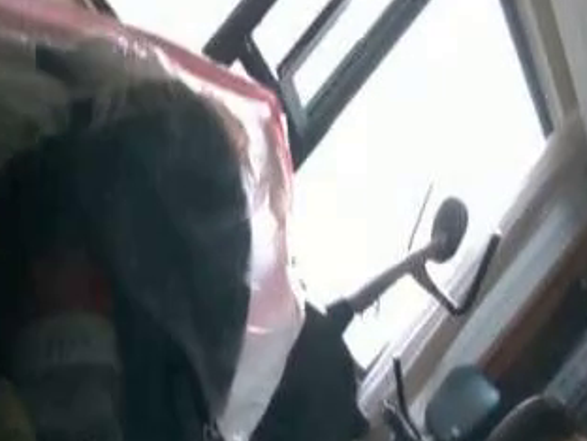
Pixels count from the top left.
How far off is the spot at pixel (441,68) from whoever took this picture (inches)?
It's 145.9 inches away.

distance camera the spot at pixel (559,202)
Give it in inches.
It's 163.4 inches away.

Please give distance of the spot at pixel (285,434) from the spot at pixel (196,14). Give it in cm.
Somewhere around 155.6 centimetres.

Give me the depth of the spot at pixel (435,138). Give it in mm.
3855 millimetres from the camera.

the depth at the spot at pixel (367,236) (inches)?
The camera is 152.1 inches from the spot at pixel (367,236).

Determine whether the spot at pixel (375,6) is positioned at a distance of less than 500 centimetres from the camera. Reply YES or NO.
YES

